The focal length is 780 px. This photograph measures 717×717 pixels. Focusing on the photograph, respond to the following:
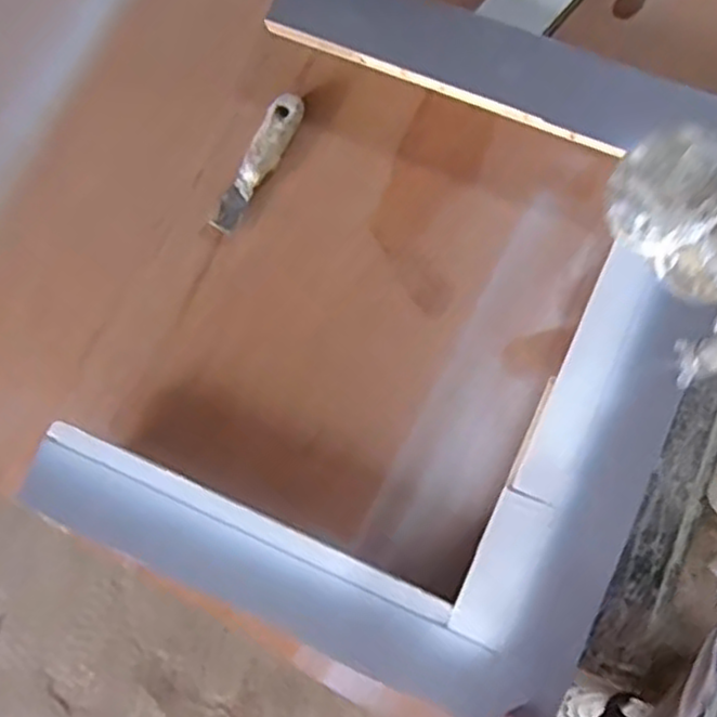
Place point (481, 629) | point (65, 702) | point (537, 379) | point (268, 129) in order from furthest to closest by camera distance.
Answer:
point (65, 702)
point (268, 129)
point (537, 379)
point (481, 629)

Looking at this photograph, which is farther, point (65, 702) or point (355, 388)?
point (65, 702)

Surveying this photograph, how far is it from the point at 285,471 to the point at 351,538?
0.292 ft

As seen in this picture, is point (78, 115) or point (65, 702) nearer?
point (78, 115)

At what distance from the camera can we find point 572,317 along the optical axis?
2.281 ft

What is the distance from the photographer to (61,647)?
4.654 ft

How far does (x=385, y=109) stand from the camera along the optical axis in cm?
76.1

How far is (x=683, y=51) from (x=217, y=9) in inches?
18.59

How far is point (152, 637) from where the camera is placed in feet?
4.59

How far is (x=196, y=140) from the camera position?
81.4 cm

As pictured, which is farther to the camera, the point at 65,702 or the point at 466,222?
the point at 65,702

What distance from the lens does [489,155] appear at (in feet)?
2.43

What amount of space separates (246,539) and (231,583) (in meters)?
0.04

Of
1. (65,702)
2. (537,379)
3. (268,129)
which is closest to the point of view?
(537,379)

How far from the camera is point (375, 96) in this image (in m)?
0.76

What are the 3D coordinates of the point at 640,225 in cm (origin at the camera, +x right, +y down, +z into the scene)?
(16.3, -7.6, 43.5)

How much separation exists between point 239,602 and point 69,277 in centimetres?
37.2

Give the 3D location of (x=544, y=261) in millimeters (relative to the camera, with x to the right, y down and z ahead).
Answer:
(174, -90, 714)

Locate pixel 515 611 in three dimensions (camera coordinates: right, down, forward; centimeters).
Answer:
(12.8, 20.5, 62.1)

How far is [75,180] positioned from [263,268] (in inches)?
8.25

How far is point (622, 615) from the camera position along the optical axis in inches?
25.69

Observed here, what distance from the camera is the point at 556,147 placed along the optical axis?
721 mm

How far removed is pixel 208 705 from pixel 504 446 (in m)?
0.94
